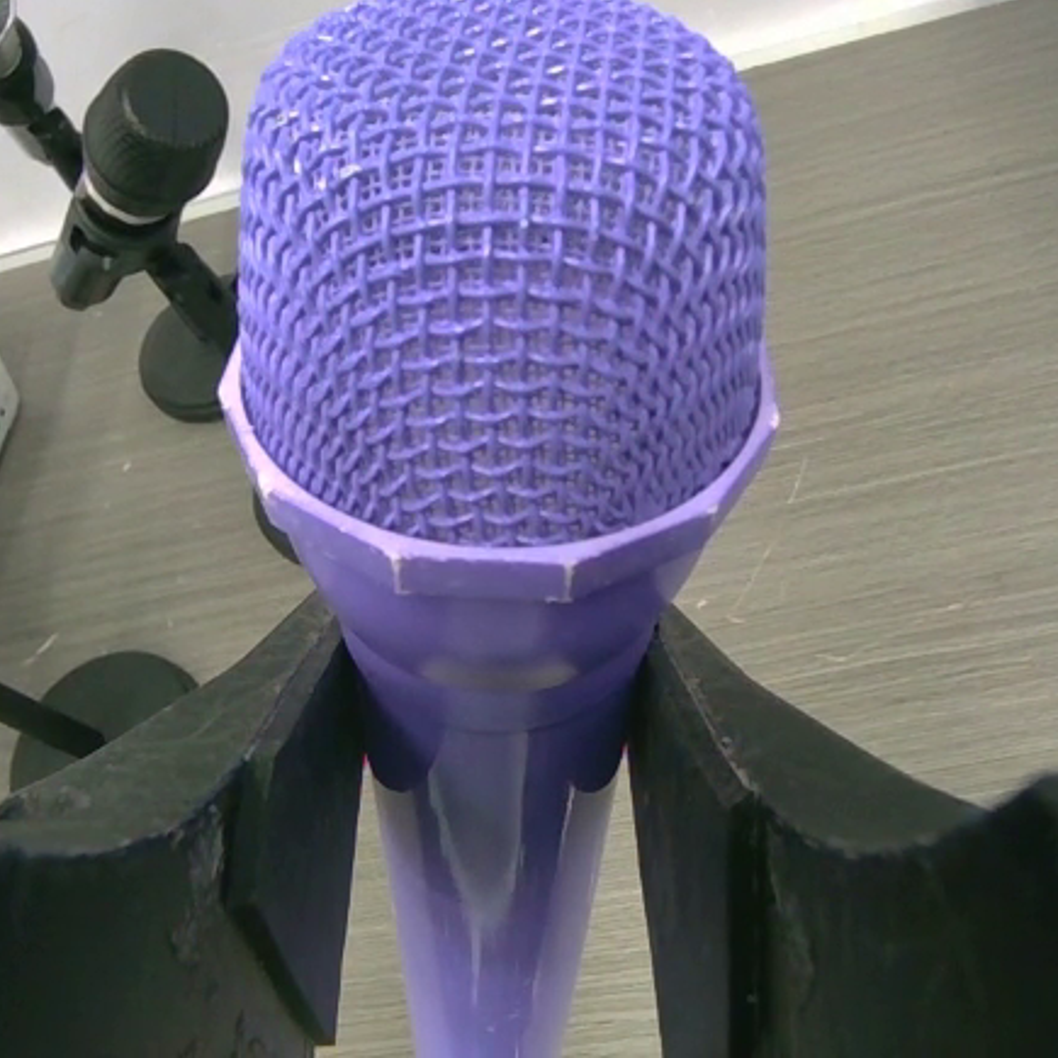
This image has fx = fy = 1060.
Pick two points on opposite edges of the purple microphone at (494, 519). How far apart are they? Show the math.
True size ≈ 3.7 cm
Endpoints: (285, 531), (727, 506)
Size in the image = √((727 - 285)² + (531 - 506)²) = 443 px
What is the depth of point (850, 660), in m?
0.477
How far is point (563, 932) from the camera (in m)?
0.151
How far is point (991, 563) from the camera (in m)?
0.481
